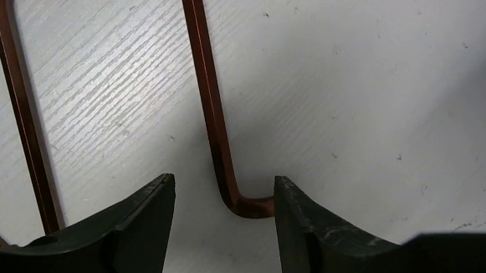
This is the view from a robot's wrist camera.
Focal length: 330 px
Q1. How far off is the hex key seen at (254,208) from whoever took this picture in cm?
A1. 18.6

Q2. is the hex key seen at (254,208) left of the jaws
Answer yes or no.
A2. No

